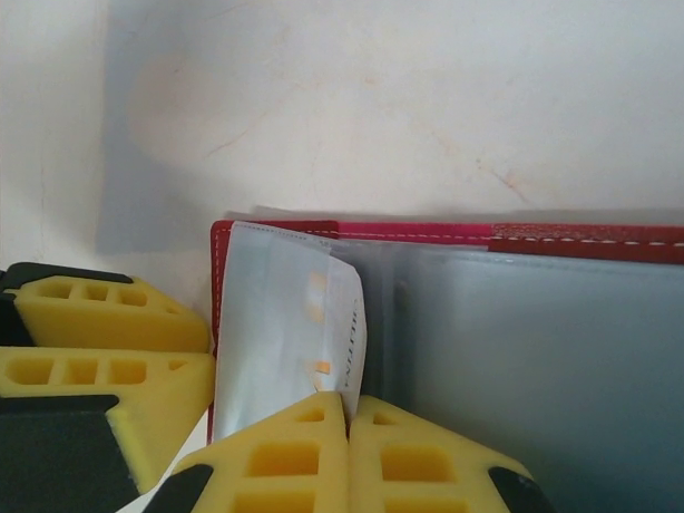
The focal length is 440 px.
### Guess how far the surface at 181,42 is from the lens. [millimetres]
172

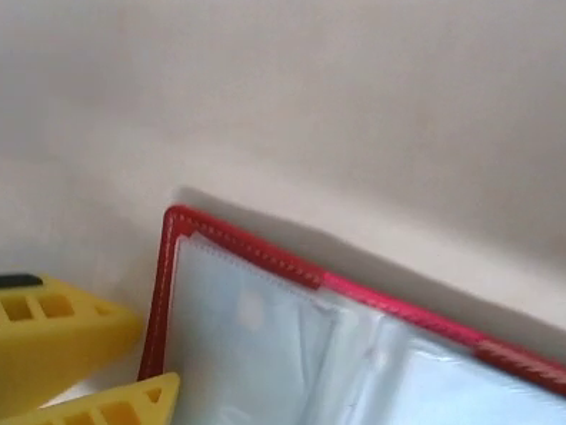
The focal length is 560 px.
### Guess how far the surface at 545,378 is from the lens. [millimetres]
135

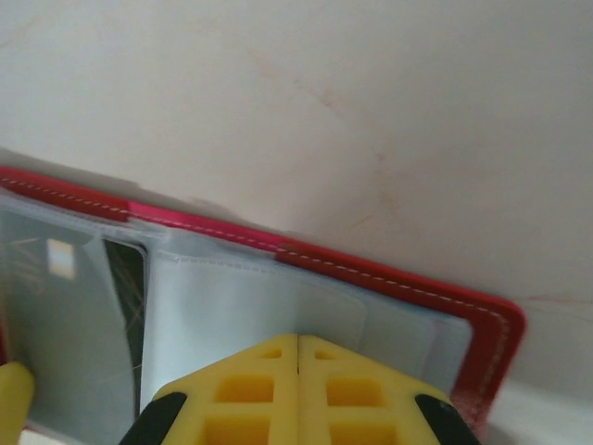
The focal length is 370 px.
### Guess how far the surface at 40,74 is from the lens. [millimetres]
100

